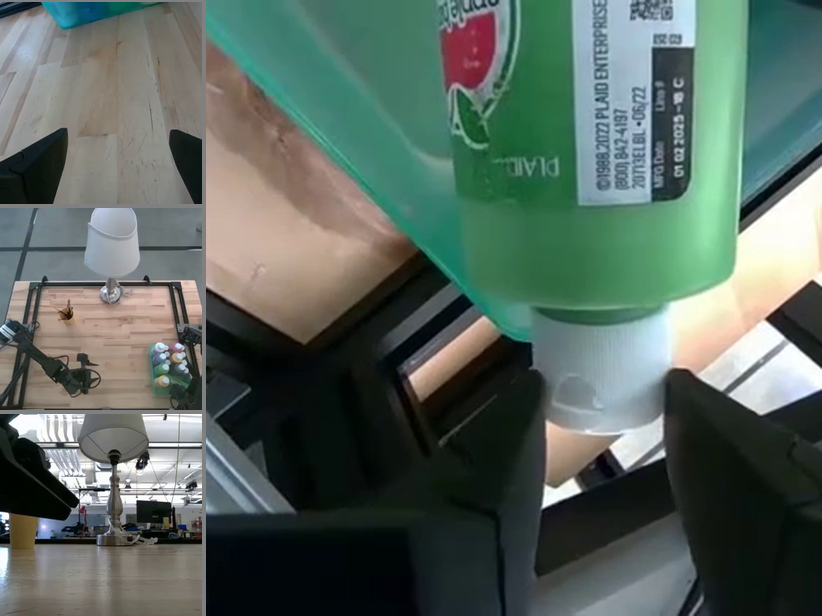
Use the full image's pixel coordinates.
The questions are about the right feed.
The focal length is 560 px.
left-right and up-down from the gripper axis to the green paint bottle at pixel (591, 154)	6 mm left, 48 mm up.
